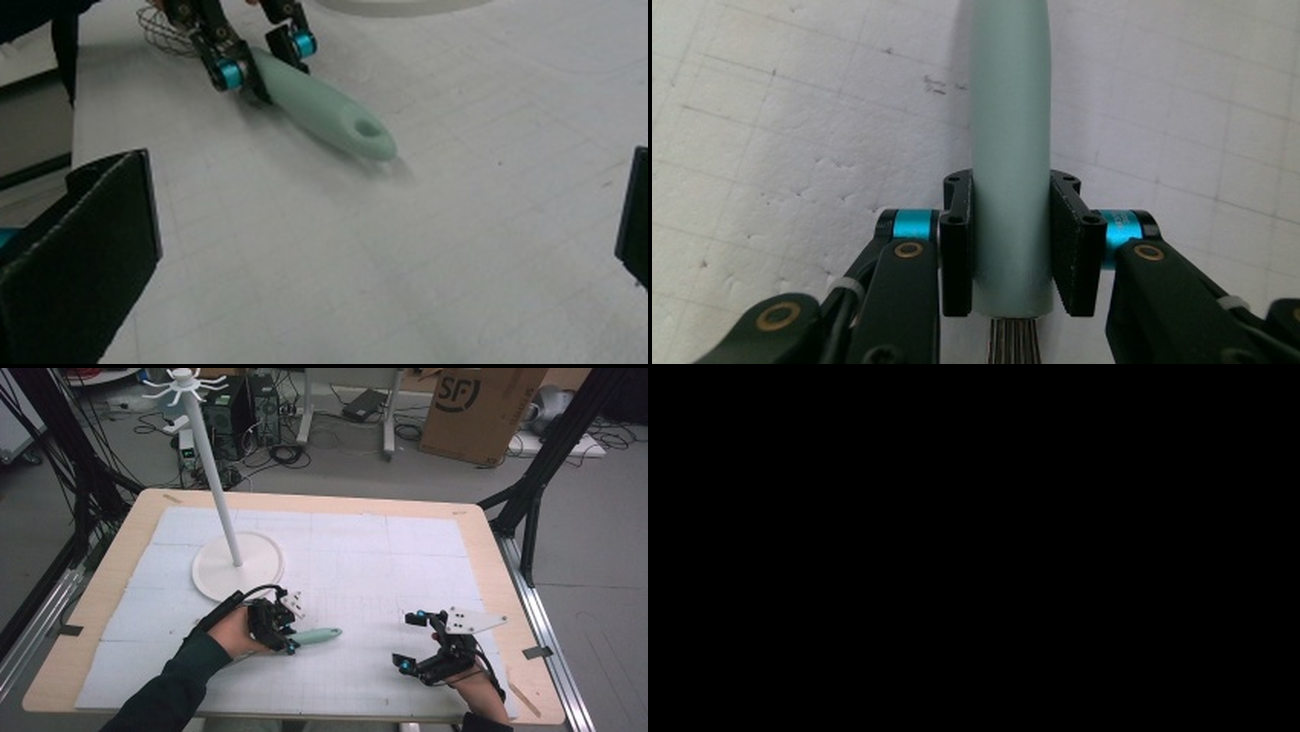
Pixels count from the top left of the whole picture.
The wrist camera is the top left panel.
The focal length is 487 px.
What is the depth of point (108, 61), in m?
0.407
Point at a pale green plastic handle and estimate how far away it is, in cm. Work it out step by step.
Location: (327, 112)
Edges: (306, 130), (332, 88)
Size in pixels = sqrt((332 - 306)^2 + (130 - 88)^2) = 49 px
Actual size: about 2.5 cm
Depth = focal length * actual size / size in pixels = 487 * 2.5 / 49 = 24.8 cm
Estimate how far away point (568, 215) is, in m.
0.192
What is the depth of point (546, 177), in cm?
21.0
